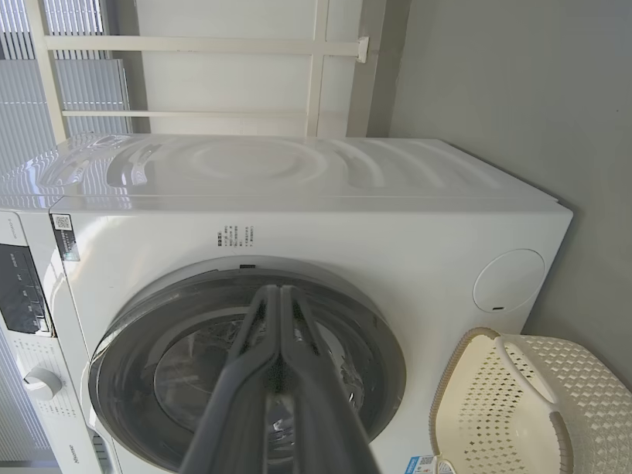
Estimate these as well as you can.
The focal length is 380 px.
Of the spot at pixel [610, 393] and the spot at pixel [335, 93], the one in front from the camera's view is the spot at pixel [610, 393].
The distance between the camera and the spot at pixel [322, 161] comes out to 59.1 centimetres.
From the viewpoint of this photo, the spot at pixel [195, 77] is 109.8 centimetres away.
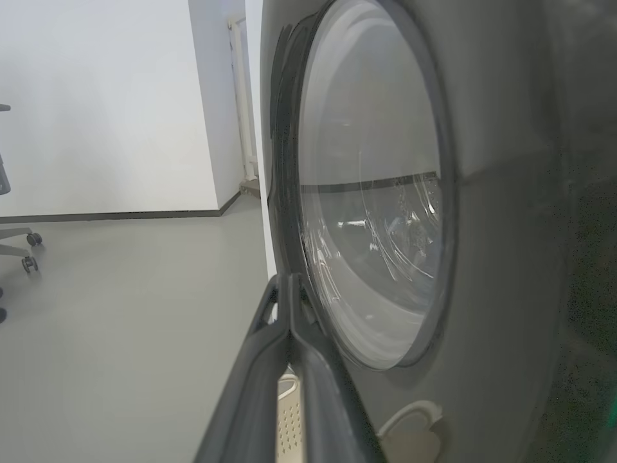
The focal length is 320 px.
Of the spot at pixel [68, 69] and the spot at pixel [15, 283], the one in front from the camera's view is the spot at pixel [15, 283].
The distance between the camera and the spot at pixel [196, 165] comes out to 163.9 centimetres.
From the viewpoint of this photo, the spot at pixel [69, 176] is 165.8 centimetres away.
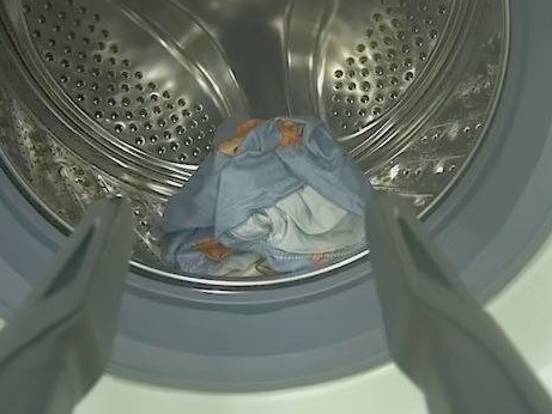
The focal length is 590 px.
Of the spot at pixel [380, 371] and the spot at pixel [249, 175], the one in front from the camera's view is the spot at pixel [380, 371].
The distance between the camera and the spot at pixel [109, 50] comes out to 53.9 centimetres.
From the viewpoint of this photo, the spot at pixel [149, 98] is 56.8 centimetres away.
